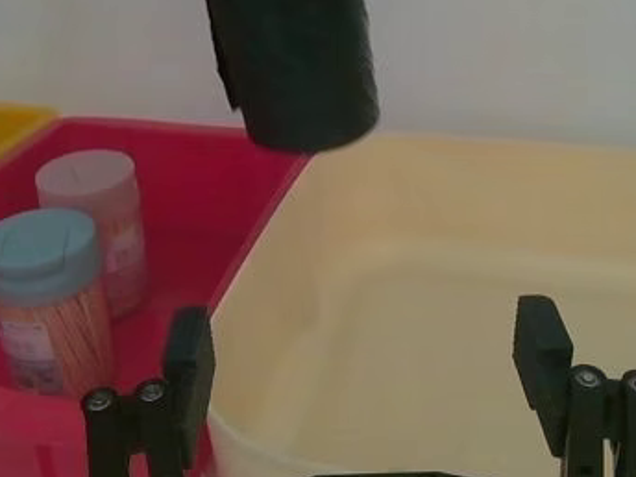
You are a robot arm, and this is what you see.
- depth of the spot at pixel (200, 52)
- 20.8 in
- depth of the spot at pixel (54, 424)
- 9.7 in
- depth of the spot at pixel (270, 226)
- 13.3 in
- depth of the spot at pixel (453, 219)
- 17.4 in
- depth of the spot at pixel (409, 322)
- 15.8 in
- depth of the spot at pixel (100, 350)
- 13.5 in
